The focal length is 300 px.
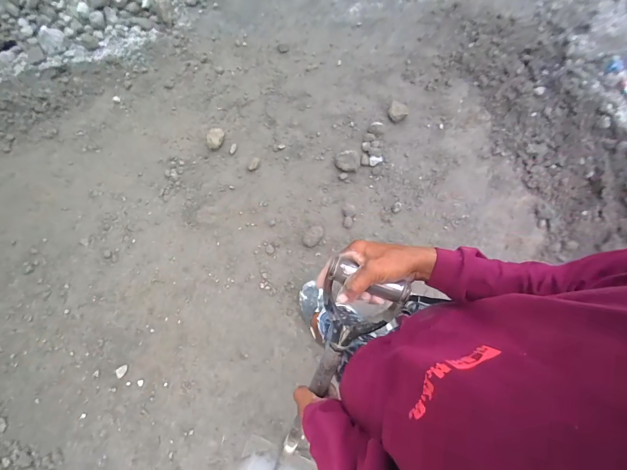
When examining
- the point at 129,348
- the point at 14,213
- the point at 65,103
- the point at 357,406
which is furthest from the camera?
the point at 65,103

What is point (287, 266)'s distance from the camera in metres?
1.417

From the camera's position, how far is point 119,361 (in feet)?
4.358

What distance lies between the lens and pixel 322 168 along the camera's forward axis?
1584 millimetres

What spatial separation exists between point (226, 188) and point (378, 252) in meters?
1.302

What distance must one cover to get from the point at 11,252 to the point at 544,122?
2824 millimetres

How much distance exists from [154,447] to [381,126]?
1818 millimetres

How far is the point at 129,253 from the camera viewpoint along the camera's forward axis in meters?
1.471

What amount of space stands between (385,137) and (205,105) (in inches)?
41.70

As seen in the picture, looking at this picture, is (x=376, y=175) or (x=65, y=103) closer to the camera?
(x=376, y=175)

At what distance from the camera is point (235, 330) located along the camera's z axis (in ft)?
4.398

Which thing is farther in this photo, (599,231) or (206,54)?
(206,54)

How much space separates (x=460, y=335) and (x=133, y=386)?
4.766 feet

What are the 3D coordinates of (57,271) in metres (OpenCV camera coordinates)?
(-1.251, 0.180, 1.481)

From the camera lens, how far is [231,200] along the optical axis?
1.539 m

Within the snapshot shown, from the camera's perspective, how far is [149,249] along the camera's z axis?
58.04 inches

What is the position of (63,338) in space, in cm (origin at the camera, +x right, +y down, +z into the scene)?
(-113.0, 46.9, 137.0)

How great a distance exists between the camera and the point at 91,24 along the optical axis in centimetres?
178.0

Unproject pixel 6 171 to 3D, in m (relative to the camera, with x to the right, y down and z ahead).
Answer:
(-1.683, -0.350, 1.663)

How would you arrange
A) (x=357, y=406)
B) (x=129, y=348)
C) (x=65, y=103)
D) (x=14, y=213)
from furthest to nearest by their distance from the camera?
(x=65, y=103) → (x=14, y=213) → (x=129, y=348) → (x=357, y=406)

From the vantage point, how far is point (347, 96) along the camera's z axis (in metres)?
1.731

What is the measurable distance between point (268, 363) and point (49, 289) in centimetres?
111.4
